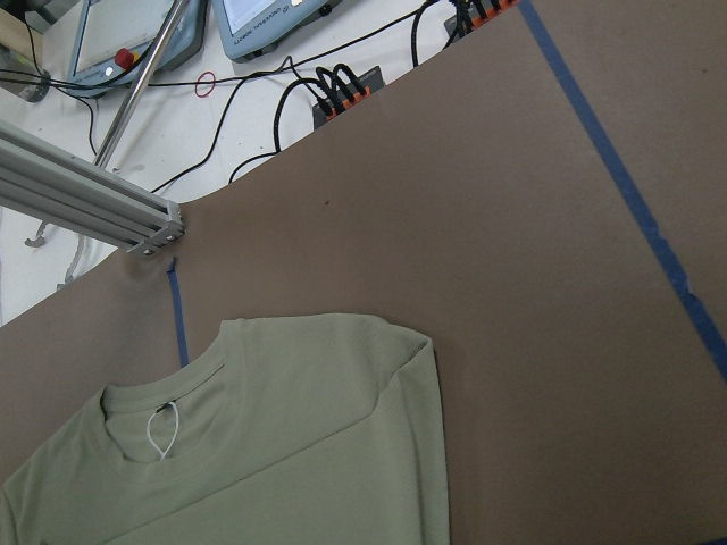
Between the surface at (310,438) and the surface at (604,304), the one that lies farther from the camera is the surface at (310,438).
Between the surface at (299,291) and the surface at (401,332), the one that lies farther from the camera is the surface at (299,291).
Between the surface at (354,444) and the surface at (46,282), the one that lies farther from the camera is the surface at (46,282).
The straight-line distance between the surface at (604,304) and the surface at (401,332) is 0.138m.
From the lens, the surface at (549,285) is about 0.358m away.
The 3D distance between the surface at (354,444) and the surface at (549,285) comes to 0.182m.
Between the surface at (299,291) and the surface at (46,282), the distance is 0.568m.
